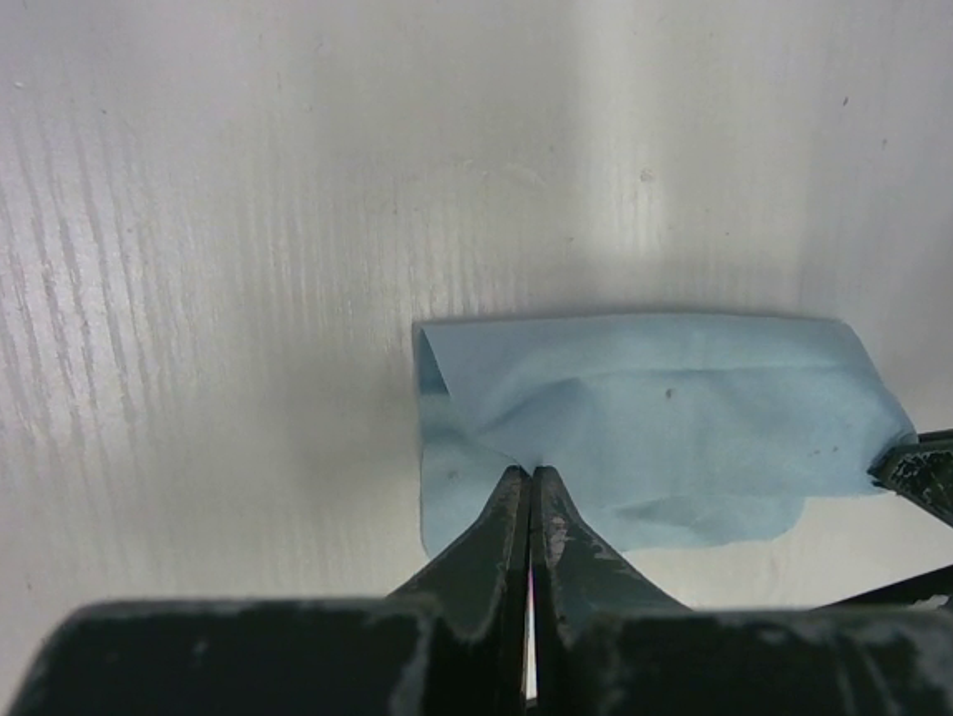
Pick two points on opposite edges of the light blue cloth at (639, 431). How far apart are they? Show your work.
Physical size ≈ 13.8 cm
Endpoints: (422, 439), (910, 423)
Apparent size = √((910 - 422)² + (439 - 423)²) = 488 px
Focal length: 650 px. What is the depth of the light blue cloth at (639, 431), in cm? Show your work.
Distance from the camera = focal length × physical size / apparent size = 650 × 13.8 / 488 = 18.4 cm
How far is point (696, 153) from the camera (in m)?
0.173
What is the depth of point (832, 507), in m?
0.228
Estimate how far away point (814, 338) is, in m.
0.185
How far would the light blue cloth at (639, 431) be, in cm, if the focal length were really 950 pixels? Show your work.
Distance from the camera = focal length × physical size / apparent size = 950 × 13.8 / 488 = 26.9 cm
